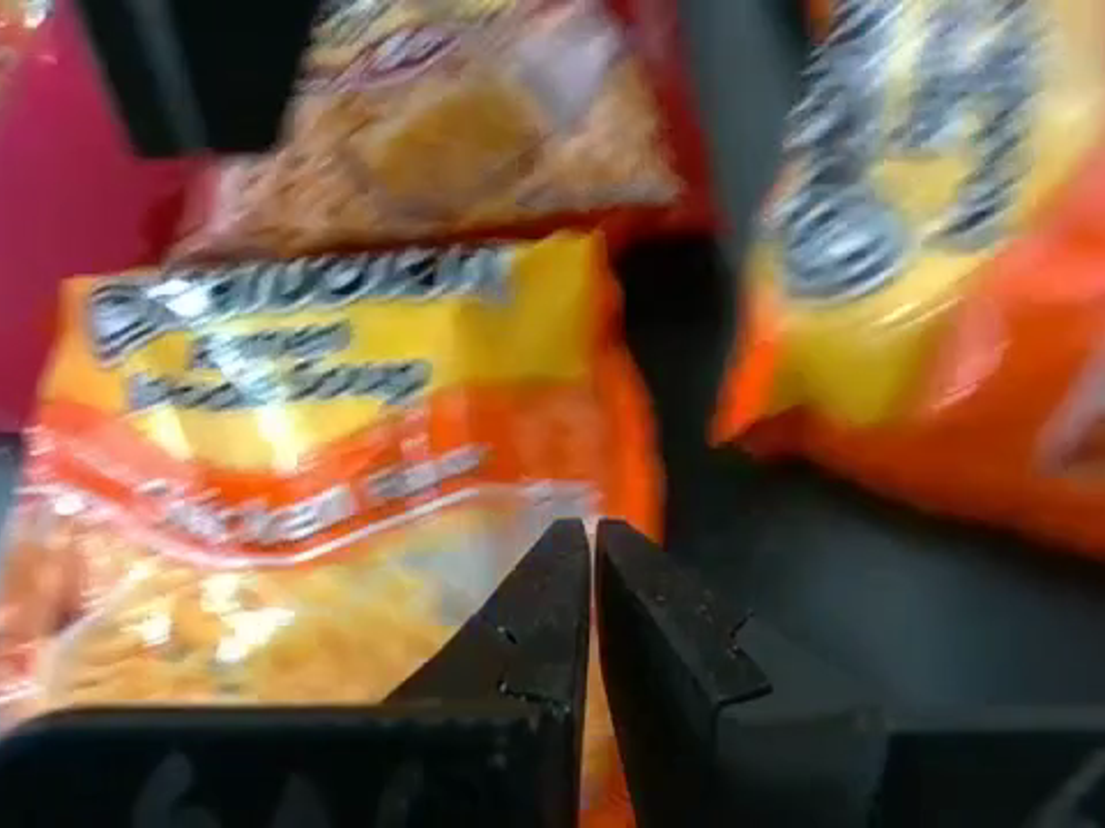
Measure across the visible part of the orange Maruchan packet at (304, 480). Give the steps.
Physical size ≈ 13.3 cm
Endpoints: (17, 504), (648, 453)
Size in pixels = √((648 - 17)² + (504 - 453)²) = 633 px
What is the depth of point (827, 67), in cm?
13.0
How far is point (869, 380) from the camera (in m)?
0.11
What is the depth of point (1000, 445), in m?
0.11
